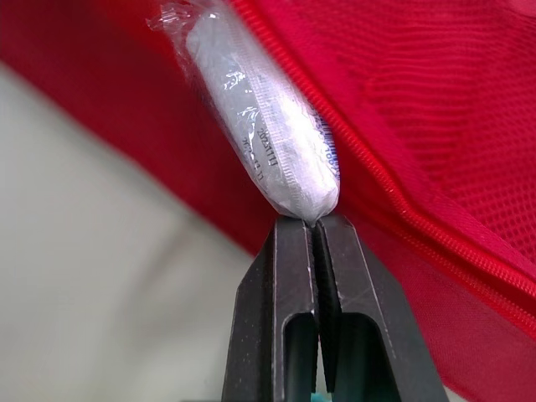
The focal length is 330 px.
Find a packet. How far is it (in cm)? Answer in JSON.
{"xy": [260, 125], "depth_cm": 8.0}
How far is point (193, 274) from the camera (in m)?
0.101
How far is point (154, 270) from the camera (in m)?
0.099
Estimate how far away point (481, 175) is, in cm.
10.1
